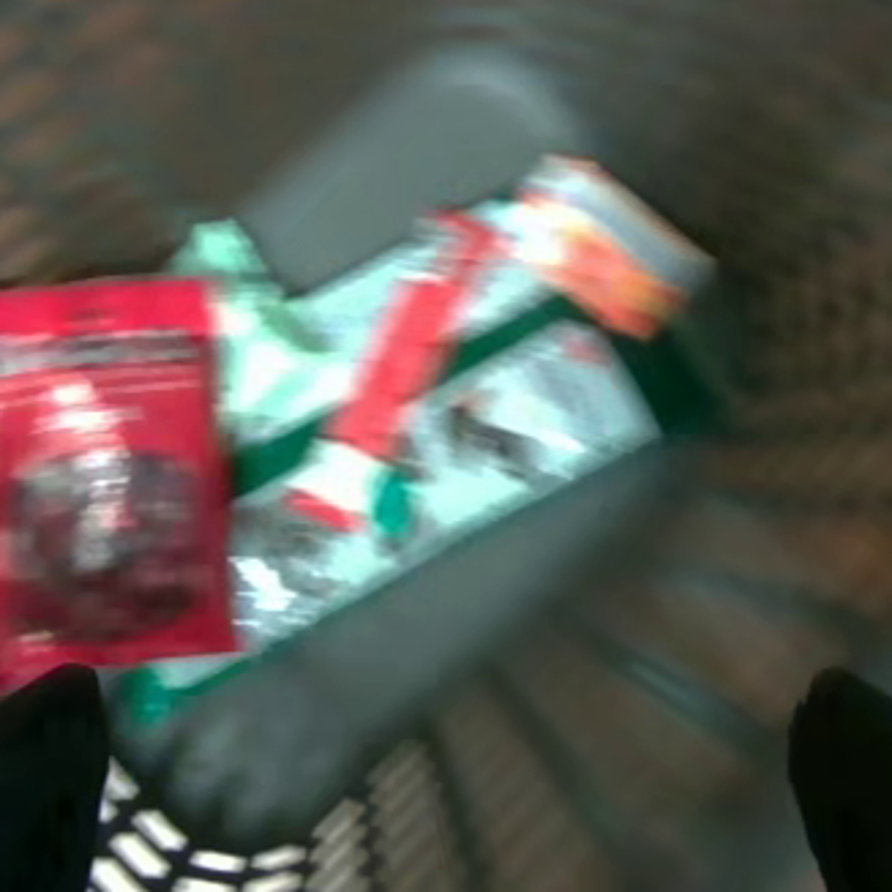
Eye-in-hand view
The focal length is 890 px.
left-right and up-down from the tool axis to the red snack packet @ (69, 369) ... Left by 5.8 inches and down by 2.7 inches.
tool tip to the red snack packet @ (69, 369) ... 11.6 inches.
